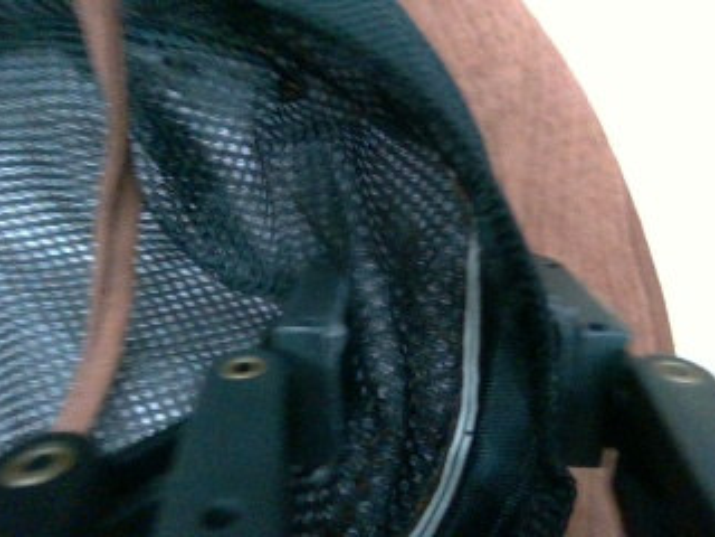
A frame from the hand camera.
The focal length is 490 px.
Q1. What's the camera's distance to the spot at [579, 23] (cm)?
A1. 17.7 centimetres

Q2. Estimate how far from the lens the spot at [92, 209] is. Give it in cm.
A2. 11.2 centimetres

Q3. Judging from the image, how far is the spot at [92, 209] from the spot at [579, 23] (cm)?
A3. 17.5 centimetres

